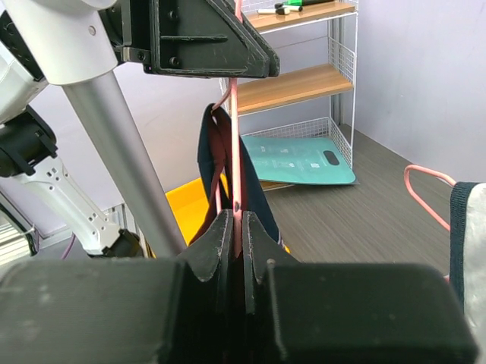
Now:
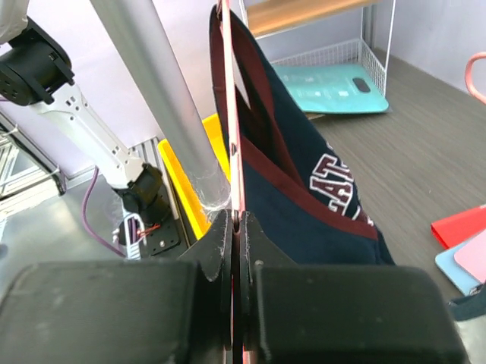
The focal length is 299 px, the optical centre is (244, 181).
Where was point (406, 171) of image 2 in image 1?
[372, 242]
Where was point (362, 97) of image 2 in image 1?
[332, 169]
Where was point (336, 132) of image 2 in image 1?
[309, 201]
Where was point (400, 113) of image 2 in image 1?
[366, 185]
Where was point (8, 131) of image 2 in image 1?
out of view
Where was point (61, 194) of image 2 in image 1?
[32, 254]
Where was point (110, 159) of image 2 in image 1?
[86, 225]
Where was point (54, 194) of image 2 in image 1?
[25, 254]
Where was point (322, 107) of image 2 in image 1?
[294, 177]
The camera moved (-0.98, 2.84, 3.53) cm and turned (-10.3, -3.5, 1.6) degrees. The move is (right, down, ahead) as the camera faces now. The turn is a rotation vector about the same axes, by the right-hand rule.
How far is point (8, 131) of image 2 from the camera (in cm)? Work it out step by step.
Match in image 1: out of view, so can't triangulate
Estimated depth ≈ 72.0 cm
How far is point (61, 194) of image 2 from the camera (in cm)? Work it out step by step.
Match in image 1: (32, 254)
Lens distortion: small
Corrected for the turn = (32, 254) rotated by (10.3, 3.5, -1.6) degrees = (65, 202)
Parallax in y = 202 − 194 = 8 px, too small to triangulate
Estimated depth ≈ 82.9 cm
